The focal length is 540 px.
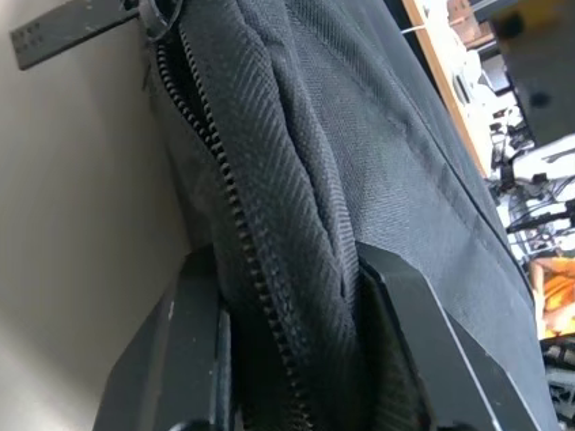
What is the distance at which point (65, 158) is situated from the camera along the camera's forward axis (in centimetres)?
11.0

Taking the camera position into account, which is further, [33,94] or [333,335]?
[33,94]

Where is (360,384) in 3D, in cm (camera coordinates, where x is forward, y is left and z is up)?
(7.1, -0.9, -2.2)

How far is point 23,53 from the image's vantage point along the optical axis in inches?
3.98

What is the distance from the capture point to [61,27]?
0.329 feet

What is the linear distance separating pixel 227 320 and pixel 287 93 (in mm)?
36

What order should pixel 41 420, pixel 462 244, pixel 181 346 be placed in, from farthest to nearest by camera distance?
pixel 462 244 → pixel 41 420 → pixel 181 346

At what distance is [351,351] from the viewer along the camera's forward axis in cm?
7.1

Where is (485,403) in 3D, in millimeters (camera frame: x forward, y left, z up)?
(64, -23, -21)

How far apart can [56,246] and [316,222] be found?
5.8 cm

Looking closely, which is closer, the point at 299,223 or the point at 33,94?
the point at 299,223

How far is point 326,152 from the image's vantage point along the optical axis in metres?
0.084

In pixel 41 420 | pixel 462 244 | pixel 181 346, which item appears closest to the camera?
pixel 181 346

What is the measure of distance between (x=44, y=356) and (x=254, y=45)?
0.214 ft

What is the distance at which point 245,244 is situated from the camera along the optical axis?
0.228 ft

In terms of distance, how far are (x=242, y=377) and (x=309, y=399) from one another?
0.010 metres

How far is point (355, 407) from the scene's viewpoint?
0.233 ft

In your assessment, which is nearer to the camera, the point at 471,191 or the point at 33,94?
the point at 33,94

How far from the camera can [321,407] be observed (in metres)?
0.070

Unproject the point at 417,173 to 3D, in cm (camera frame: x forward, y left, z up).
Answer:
(18.1, -4.3, 1.4)

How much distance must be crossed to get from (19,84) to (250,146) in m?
0.065

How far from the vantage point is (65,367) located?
9.6 centimetres
